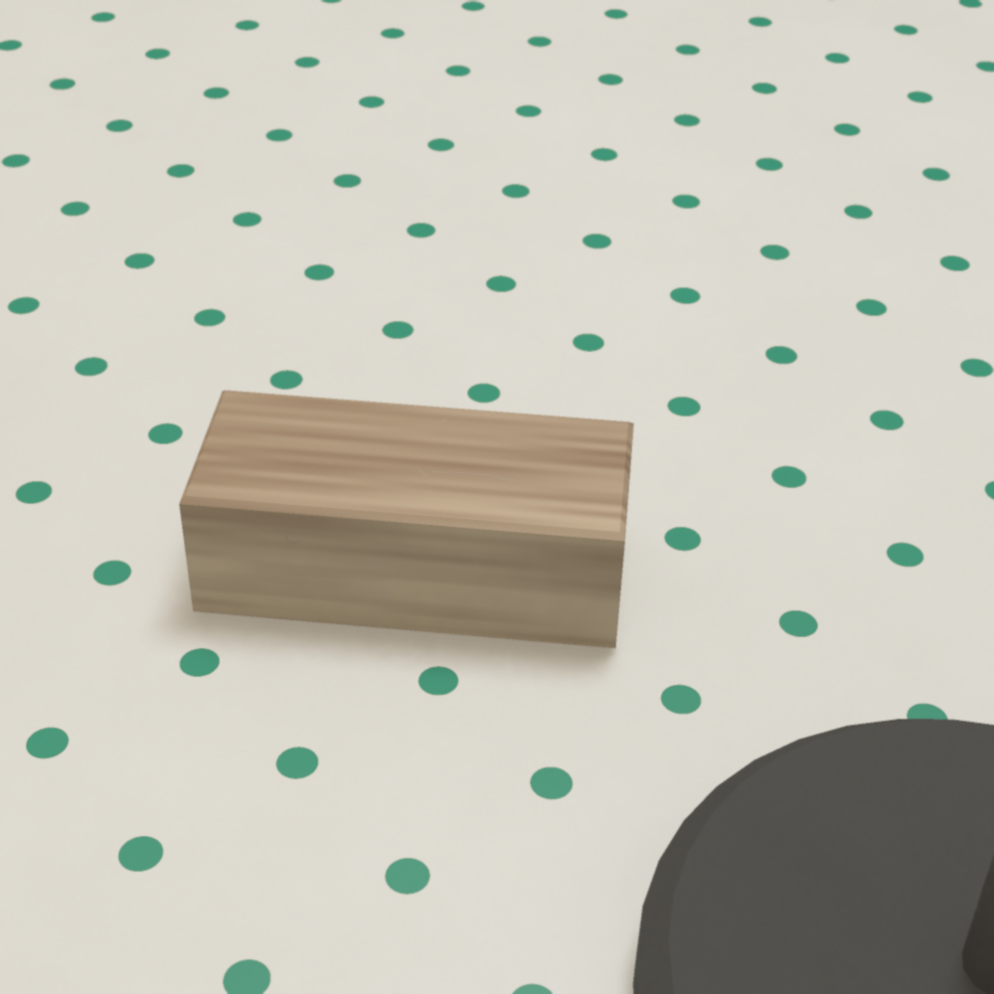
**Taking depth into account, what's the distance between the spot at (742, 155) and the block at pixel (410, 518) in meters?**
0.228

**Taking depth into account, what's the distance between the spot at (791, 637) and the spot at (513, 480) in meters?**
0.069

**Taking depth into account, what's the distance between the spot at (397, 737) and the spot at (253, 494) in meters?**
0.056

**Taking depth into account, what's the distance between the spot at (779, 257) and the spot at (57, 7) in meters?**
0.275

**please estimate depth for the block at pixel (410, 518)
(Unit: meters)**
0.346

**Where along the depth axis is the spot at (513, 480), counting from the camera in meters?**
0.354

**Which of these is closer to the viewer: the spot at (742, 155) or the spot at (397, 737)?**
spot at (397, 737)

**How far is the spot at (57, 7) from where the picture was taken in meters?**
0.596

